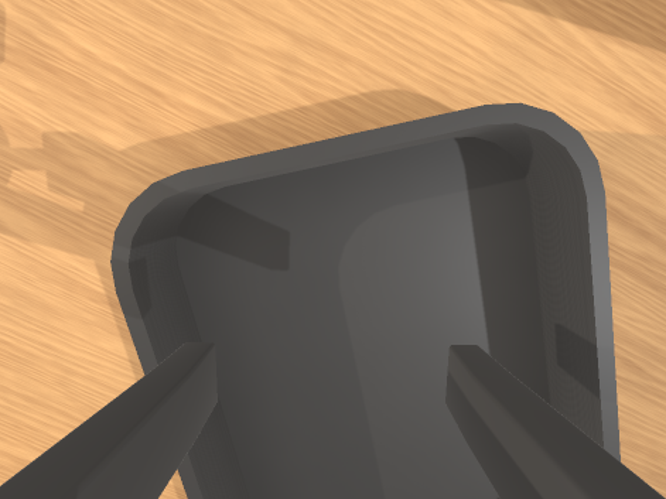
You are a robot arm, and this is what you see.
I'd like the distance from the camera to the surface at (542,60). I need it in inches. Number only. 7
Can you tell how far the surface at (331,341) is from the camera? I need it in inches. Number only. 8
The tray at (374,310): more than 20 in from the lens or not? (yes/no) No.
